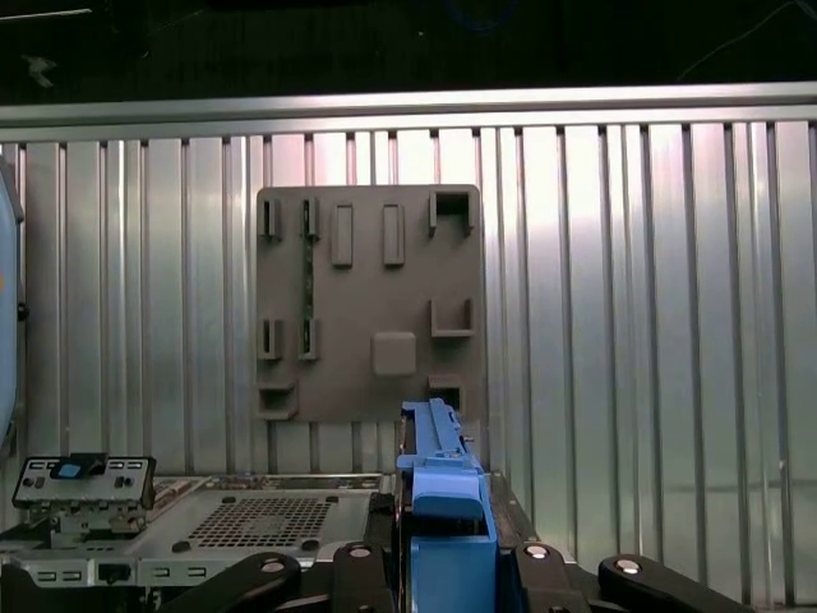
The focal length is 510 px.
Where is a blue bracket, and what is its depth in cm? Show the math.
Pixel: (9, 204)
Opposite edges: (11, 175), (11, 424)
Apparent size = 424 - 175 = 249 px
Actual size ≈ 22.7 cm
Distance from the camera = focal length × actual size / apparent size = 510 × 22.7 / 249 = 46.5 cm
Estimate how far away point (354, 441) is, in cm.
47.2
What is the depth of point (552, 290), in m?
0.473
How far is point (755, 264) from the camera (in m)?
0.472
